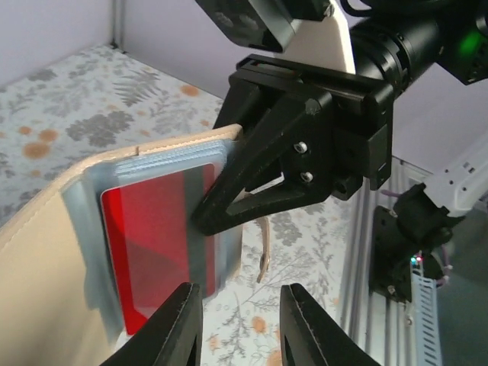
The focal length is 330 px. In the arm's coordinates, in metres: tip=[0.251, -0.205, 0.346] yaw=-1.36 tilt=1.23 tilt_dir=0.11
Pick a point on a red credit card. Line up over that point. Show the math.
Red credit card: pixel (162, 252)
Spot straight below the gripper: below the picture
Offset right in the picture ≈ -0.025 m
Offset up in the picture ≈ 0.046 m
Picture right, in the arm's axes = (cos(yaw), sin(yaw)) = (cos(-1.36), sin(-1.36)) = (0.209, -0.978)
Picture up, in the arm's axes = (-sin(yaw), cos(yaw)) = (0.978, 0.209)
Move = offset right × picture right + offset up × picture up = -0.025 × (0.209, -0.978) + 0.046 × (0.978, 0.209) = (0.040, 0.034) m
Target = tip + move = (0.251, -0.205) + (0.040, 0.034) = (0.291, -0.171) m
Length of the move = √(0.040² + 0.034²) = 0.052 m
Lined up to begin with (within 0.02 m)? 0.052 ≥ 0.02, so no
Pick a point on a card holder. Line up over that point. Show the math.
Card holder: pixel (24, 309)
Spot straight below the gripper: below the picture
Offset right in the picture ≈ -0.065 m
Offset up in the picture ≈ 0.004 m
Picture right, in the arm's axes = (cos(yaw), sin(yaw)) = (cos(-1.36), sin(-1.36)) = (0.209, -0.978)
Picture up, in the arm's axes = (-sin(yaw), cos(yaw)) = (0.978, 0.209)
Move = offset right × picture right + offset up × picture up = -0.065 × (0.209, -0.978) + 0.004 × (0.978, 0.209) = (-0.010, 0.064) m
Target = tip + move = (0.251, -0.205) + (-0.010, 0.064) = (0.241, -0.141) m
Length of the move = √((-0.010)² + 0.064²) = 0.065 m
Lined up to begin with (within 0.02 m)? 0.065 ≥ 0.02, so no
